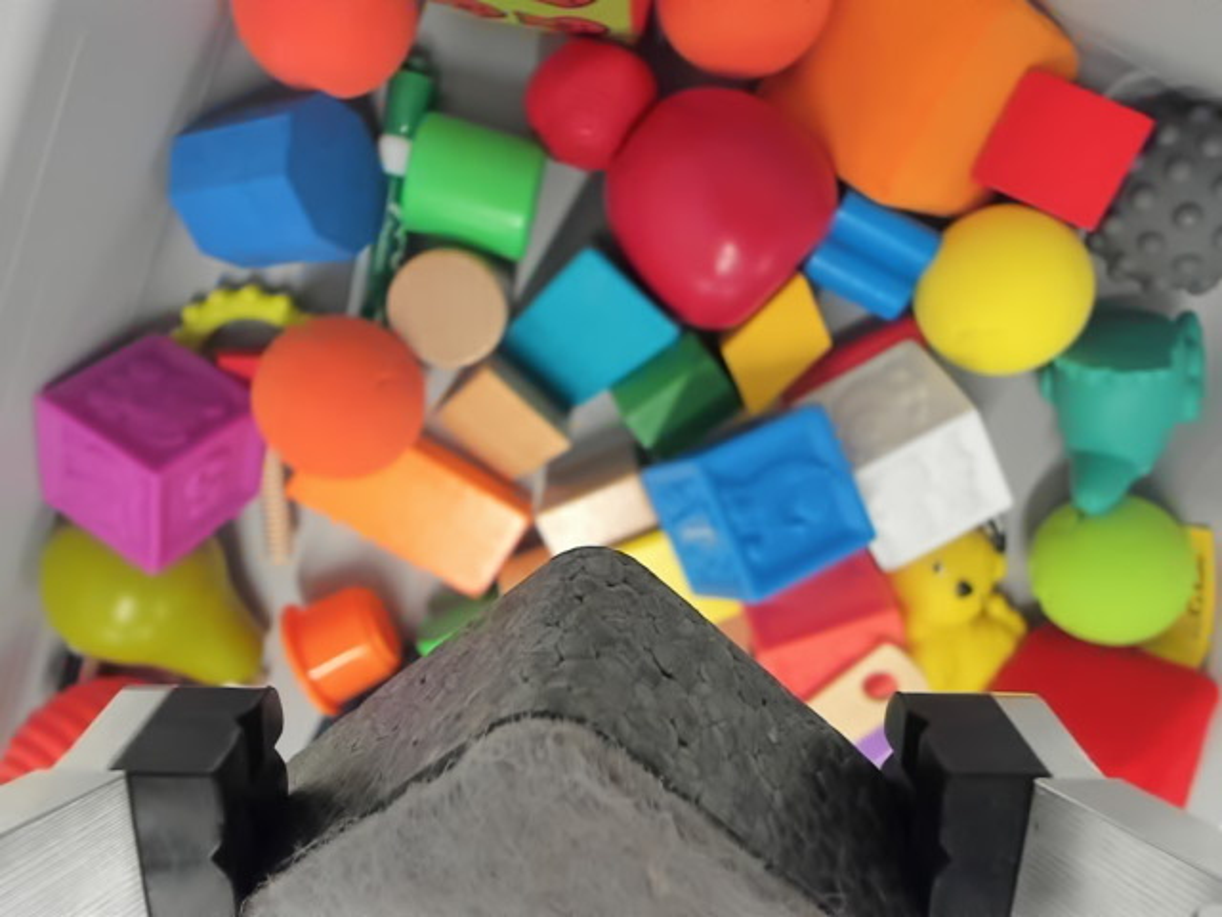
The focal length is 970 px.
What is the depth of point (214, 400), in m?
0.358
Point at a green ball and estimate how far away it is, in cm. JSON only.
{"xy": [1110, 570], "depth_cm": 37.7}
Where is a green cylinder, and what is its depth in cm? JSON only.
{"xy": [472, 184], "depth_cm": 34.3}
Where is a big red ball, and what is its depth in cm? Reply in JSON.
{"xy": [722, 201], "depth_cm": 31.7}
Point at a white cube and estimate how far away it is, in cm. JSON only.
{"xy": [925, 449], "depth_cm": 34.8}
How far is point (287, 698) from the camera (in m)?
0.448
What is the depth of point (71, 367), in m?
0.352
